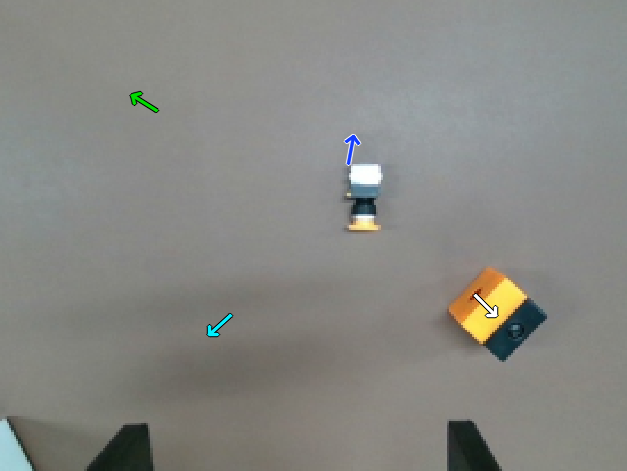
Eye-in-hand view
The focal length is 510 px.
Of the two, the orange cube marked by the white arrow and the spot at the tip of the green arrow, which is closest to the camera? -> orange cube marked by the white arrow
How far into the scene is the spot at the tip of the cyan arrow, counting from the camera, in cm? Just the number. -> 63.7
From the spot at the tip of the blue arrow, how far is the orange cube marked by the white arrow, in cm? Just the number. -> 26.0
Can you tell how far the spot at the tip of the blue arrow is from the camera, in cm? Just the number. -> 60.0
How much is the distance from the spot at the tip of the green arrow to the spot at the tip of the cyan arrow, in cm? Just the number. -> 30.5
